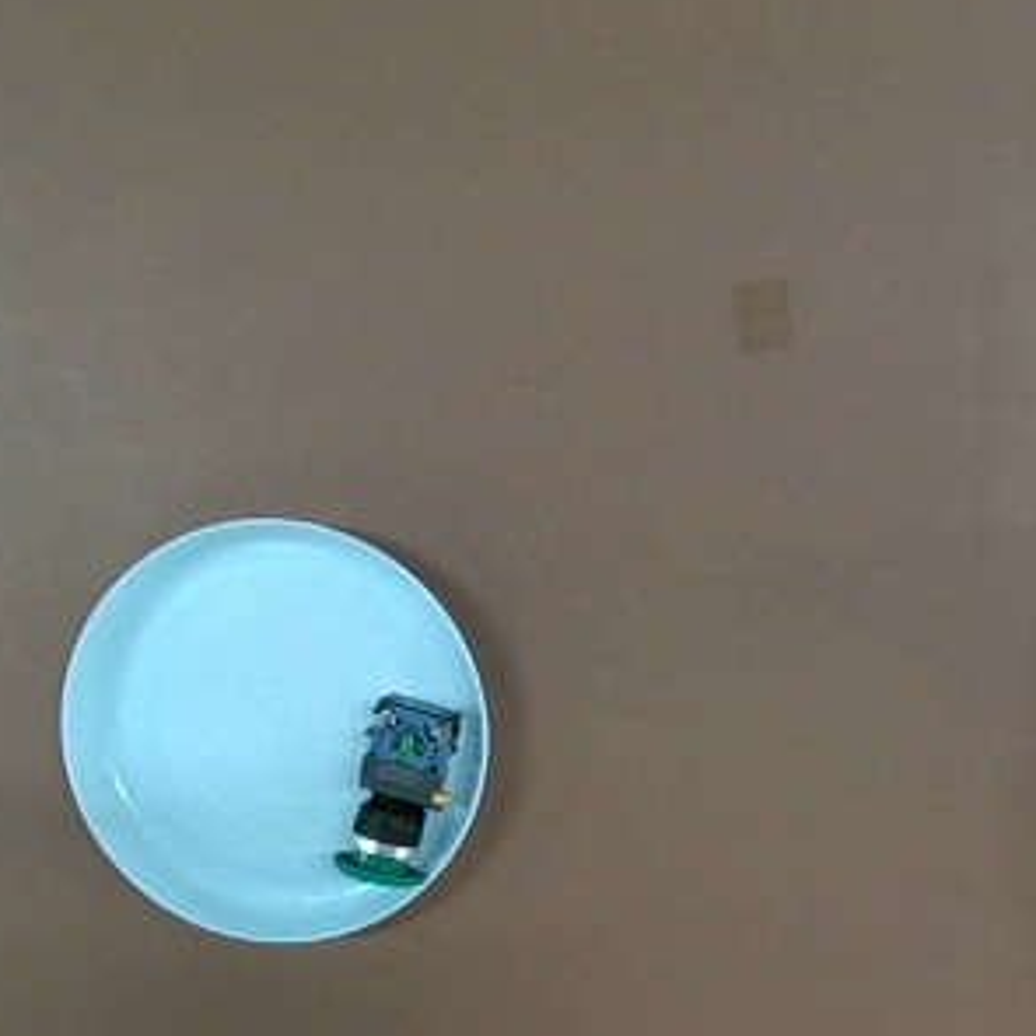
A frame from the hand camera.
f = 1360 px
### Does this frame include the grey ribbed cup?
no

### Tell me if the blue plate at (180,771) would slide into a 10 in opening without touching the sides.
yes

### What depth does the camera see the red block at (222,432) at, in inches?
There isn't a red block in this view.

